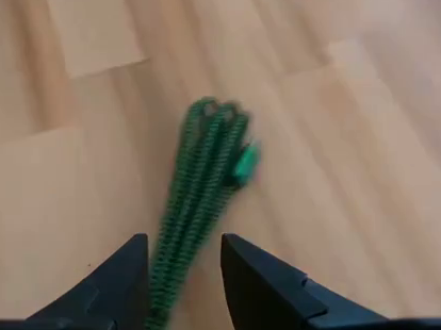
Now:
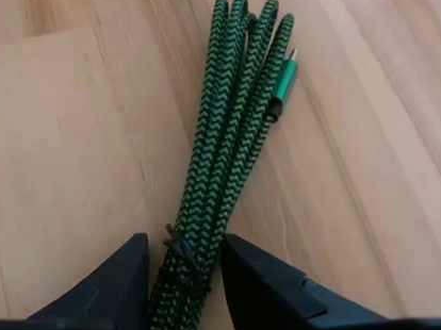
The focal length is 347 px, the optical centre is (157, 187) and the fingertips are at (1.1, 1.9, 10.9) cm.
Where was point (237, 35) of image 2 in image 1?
[204, 129]
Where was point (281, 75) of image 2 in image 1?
[238, 158]
